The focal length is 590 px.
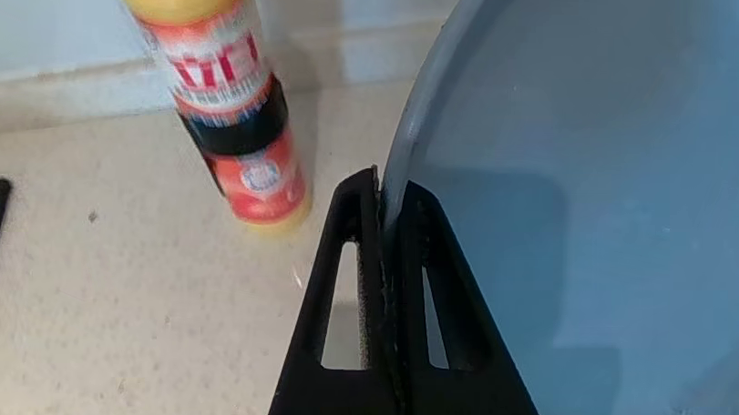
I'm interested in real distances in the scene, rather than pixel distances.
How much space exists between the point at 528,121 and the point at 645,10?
0.135ft

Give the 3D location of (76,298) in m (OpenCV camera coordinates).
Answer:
(-0.198, 0.062, 0.384)

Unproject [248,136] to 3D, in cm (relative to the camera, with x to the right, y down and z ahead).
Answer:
(-6.3, -3.7, 30.3)

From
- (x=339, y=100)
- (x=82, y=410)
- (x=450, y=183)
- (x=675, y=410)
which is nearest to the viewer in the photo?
(x=450, y=183)

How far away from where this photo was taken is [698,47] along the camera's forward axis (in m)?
0.17

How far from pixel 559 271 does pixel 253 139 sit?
0.598 ft

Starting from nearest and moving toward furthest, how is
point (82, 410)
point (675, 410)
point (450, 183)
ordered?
point (450, 183) → point (675, 410) → point (82, 410)

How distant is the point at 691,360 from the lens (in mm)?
205

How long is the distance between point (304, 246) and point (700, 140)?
0.843 ft

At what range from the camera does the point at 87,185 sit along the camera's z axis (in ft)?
1.42

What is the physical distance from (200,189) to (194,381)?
0.14 metres

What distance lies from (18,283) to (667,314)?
1.289ft

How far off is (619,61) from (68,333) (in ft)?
1.17

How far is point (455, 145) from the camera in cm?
14.8

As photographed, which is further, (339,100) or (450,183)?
(339,100)

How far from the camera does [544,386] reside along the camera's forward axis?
0.601 feet

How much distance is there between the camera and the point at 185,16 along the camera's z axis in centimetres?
23.0

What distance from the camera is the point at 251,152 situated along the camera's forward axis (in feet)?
1.03

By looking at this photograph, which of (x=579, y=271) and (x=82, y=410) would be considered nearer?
(x=579, y=271)

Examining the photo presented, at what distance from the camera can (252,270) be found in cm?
38.6

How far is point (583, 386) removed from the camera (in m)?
0.19

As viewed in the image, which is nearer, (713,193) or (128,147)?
(713,193)

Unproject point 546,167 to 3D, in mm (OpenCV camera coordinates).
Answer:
(47, -11, 165)
